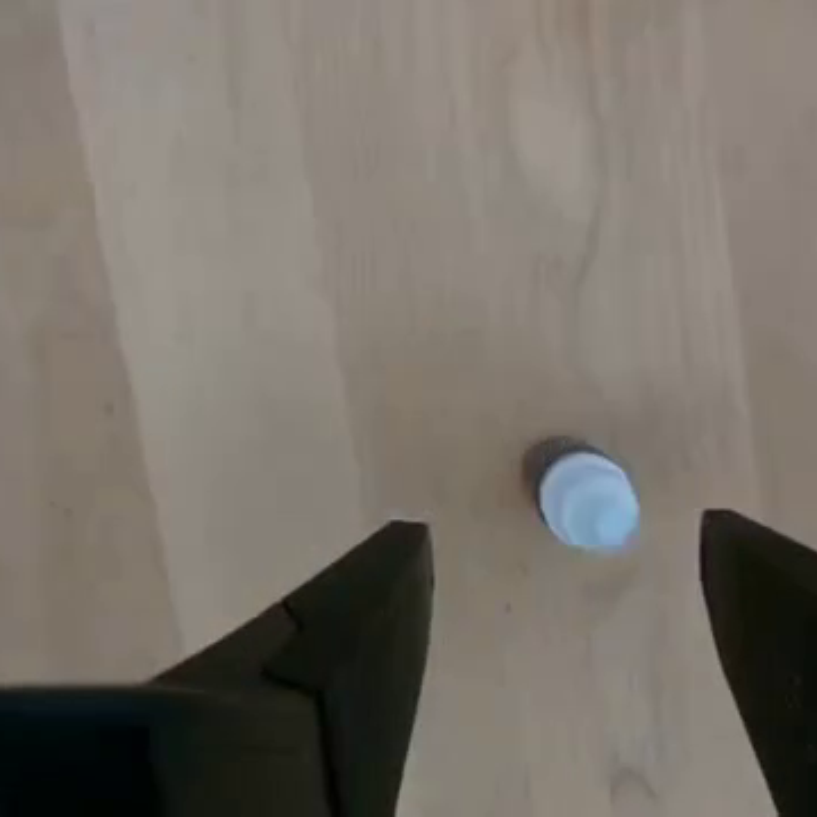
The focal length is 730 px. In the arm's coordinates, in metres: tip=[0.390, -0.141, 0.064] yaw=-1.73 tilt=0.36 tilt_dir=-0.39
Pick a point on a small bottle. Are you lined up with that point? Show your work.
Small bottle: at (577, 479)
Spot straight below the gripper: (547, 514)
Offset right in the picture ≈ 0.005 m
Offset up in the picture ≈ 0.007 m
Picture right, in the arm's axes = (cos(yaw), sin(yaw)) = (cos(-1.73), sin(-1.73)) = (-0.159, -0.987)
Picture up, in the arm's axes = (-sin(yaw), cos(yaw)) = (0.987, -0.159)
Move = offset right * picture right + offset up * picture up = 0.005 * (-0.159, -0.987) + 0.007 * (0.987, -0.159) = (0.006, -0.006) m
Goal = tip + move = (0.390, -0.141) + (0.006, -0.006) = (0.396, -0.147) m
Length of the move = sqrt(0.006^2 + (-0.006)^2) = 0.008 m
Lined up (within 0.02 m)? 0.008 < 0.02, so yes
